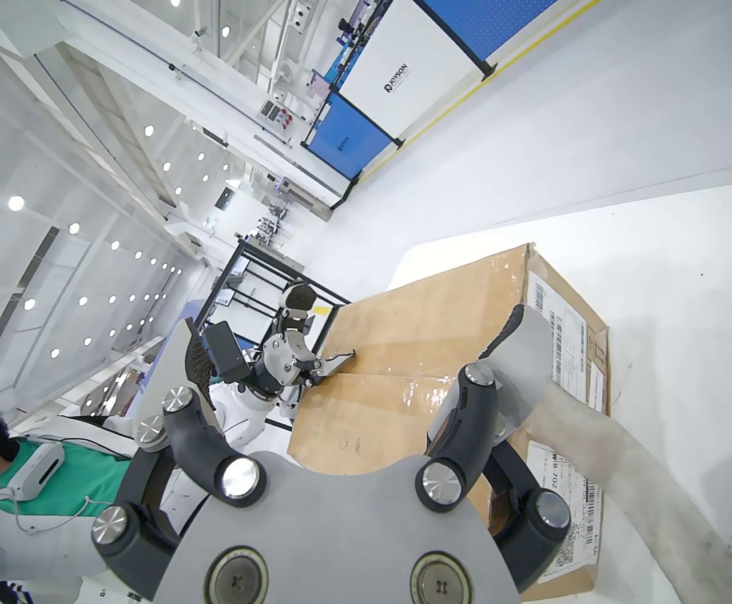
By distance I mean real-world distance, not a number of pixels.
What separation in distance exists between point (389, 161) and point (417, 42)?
147.6cm

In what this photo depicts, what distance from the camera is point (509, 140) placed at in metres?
1.65

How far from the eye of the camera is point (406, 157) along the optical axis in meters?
3.21

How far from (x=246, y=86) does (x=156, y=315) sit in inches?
190.60

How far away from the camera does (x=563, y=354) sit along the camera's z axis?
200 mm

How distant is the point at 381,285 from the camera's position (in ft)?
7.37

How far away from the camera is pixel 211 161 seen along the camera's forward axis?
5.71 meters

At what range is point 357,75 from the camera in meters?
2.96

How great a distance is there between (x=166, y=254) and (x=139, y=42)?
3.95 metres

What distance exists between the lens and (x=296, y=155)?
4620mm

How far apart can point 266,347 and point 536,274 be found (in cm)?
33.4

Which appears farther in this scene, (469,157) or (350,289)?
(350,289)

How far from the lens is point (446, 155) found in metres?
2.32

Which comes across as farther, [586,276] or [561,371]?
[586,276]

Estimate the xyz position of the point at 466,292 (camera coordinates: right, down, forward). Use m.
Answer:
(0.104, -0.002, 0.245)

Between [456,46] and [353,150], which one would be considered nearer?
[456,46]

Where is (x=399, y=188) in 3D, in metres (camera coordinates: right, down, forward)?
(0.513, -1.146, 2.919)

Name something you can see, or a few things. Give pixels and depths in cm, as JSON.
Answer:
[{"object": "box", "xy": [434, 342], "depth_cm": 25.2}]
